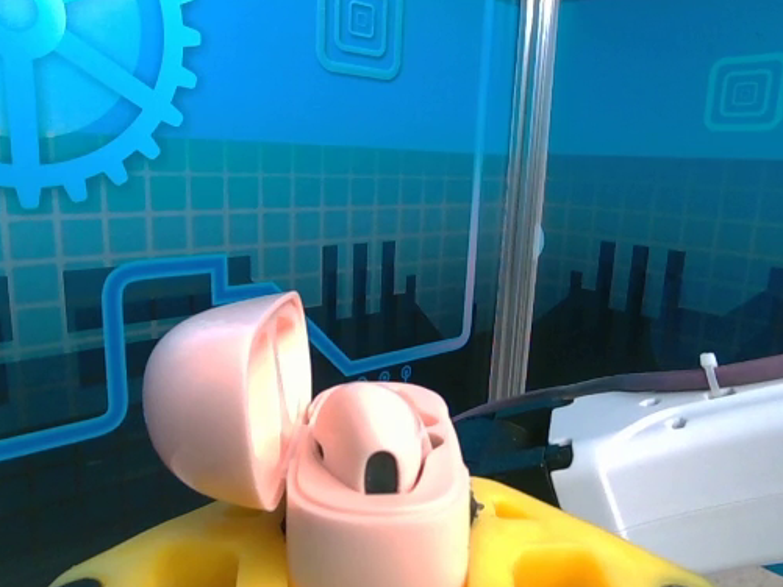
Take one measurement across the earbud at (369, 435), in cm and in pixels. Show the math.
Actual span ≈ 1.2 cm
Endpoints: (366, 383), (373, 494)
Span in the image = √((373 - 366)² + (494 - 383)²) = 111 px
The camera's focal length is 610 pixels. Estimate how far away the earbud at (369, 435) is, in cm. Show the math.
Distance from the camera = focal length · actual span / span in the image = 610 · 1.2 / 111 = 6.6 cm
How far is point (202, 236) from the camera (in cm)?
57.1
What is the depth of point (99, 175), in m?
0.503
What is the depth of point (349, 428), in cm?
6.3
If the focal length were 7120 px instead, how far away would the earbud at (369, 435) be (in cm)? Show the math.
Distance from the camera = focal length · actual span / span in the image = 7120 · 1.2 / 111 = 77.0 cm
